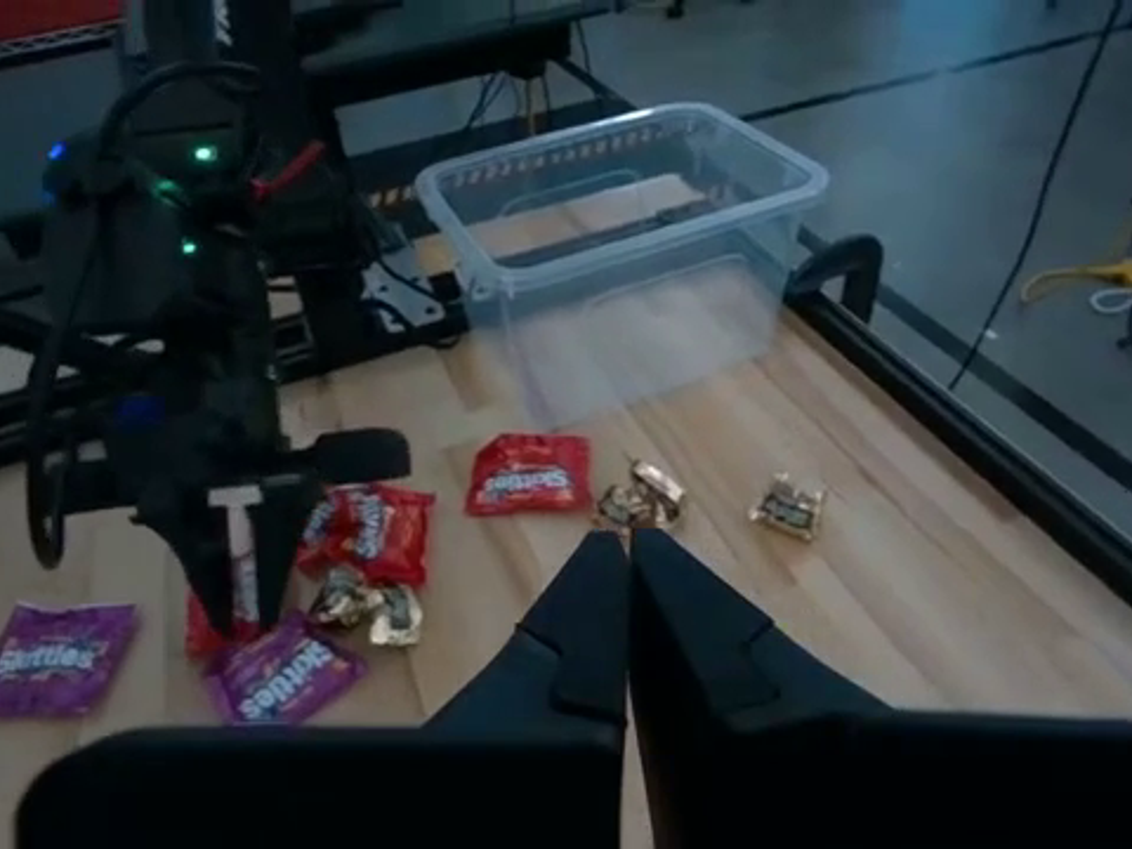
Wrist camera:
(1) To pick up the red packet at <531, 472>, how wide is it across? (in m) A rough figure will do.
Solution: 0.08 m
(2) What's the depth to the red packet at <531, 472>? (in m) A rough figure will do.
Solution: 0.53 m
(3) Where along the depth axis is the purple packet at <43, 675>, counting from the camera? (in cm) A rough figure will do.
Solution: 44 cm
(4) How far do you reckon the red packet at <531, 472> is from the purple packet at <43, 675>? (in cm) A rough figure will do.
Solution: 32 cm
